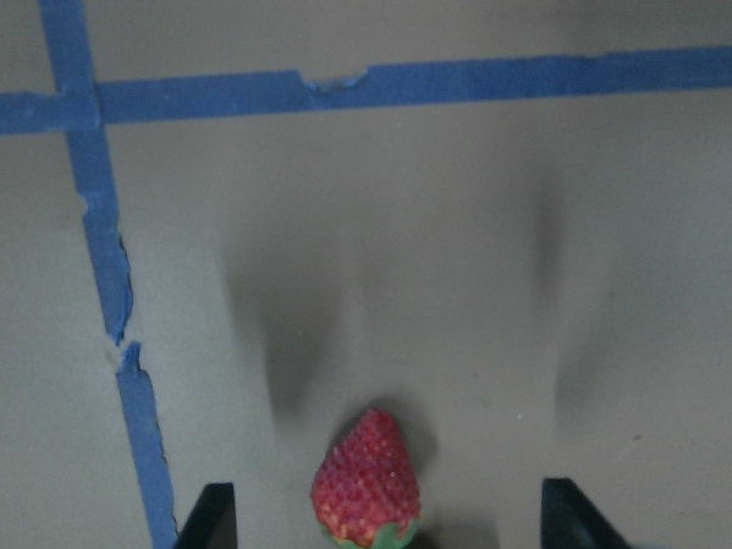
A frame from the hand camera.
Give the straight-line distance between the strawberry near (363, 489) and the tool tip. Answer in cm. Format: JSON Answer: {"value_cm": 1.0}
